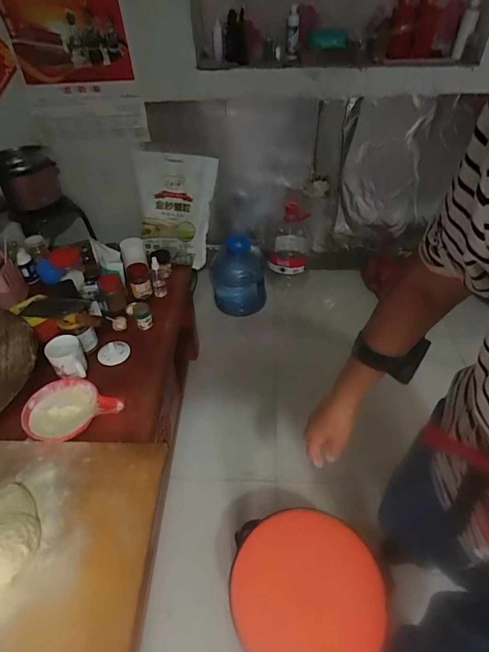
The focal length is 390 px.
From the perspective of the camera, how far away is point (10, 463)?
82.3cm

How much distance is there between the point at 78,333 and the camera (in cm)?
101.3

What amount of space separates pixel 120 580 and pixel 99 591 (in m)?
0.034

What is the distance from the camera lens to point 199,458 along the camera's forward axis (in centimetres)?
135.6

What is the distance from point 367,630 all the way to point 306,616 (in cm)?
10.3

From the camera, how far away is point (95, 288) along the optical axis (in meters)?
1.077

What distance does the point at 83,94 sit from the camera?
1545mm

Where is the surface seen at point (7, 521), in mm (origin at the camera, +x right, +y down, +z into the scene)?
(-410, 338, 677)

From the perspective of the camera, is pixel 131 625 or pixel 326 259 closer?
pixel 131 625

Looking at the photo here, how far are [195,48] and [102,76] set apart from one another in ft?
1.761

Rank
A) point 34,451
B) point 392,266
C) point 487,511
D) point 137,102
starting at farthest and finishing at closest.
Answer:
point 392,266
point 137,102
point 34,451
point 487,511

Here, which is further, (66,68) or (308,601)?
(66,68)

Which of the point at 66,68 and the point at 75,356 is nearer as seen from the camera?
the point at 75,356

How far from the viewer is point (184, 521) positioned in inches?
47.39

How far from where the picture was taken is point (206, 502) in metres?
1.267

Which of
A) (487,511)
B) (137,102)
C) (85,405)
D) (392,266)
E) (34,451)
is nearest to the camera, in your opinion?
(487,511)

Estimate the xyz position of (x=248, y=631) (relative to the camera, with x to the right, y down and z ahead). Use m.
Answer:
(0.006, 0.525, 0.676)

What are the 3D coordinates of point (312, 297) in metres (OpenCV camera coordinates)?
(0.357, -0.151, 2.053)

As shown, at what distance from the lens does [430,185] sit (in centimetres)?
180.1

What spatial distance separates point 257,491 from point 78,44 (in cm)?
162.2

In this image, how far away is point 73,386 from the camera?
37.10 inches

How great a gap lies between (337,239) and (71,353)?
58.43 inches

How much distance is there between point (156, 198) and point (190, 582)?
1580 mm
